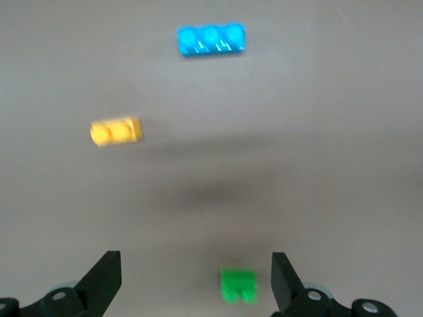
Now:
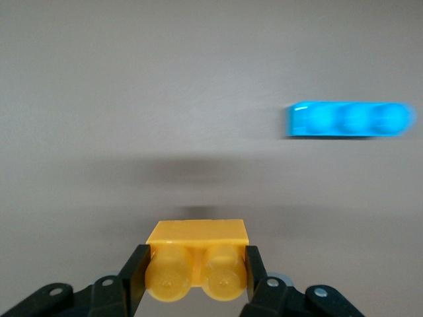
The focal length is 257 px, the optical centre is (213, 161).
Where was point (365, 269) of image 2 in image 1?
[246, 136]
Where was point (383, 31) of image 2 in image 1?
out of view
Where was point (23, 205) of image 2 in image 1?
[15, 109]
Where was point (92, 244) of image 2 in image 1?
[64, 131]
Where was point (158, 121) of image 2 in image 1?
[92, 43]
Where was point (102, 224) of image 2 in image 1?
[68, 118]
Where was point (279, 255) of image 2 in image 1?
[186, 130]
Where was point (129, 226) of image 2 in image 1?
[85, 117]
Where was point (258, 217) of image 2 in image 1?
[169, 105]
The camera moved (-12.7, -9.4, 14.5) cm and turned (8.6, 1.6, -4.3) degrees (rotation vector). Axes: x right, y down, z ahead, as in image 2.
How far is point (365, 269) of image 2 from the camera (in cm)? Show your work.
Match in image 1: (246, 136)
Lens distortion: small
Without the rotation = (246, 136) rotated by (-8.6, -1.6, 4.3) degrees = (239, 177)
Disparity in x = 239 - 365 = -126 px
Pixels from centre = 239 - 213 = 26 px
Depth = (focal length * move right - pixels from centre * move ahead) / disparity = (257 * (-12.7) - 26 * 14.5) / (-126) = (-3263.9 - 377) / (-126) = -3640.9 / (-126) = 28.9 cm
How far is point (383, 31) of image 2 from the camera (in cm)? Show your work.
Match in image 1: out of view, so can't triangulate
Depth: about 25.1 cm
